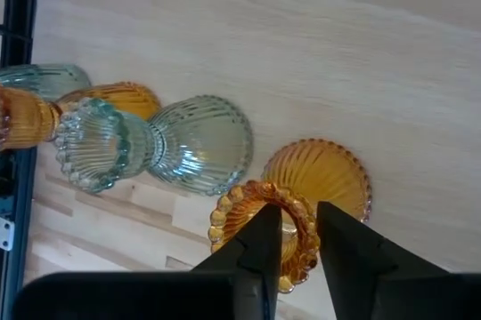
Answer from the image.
Relative to the gripper, the amber ribbed holder near 129,96 is on the left.
In the gripper's camera frame, the direction toward the amber ribbed holder near 129,96 is up.
To aim the arm at the pale greenish holder near 191,146, jog it 5.8 cm left and 0.7 cm up.
The gripper's remaining advance to be level with the pale greenish holder near 191,146 is 6.5 cm.
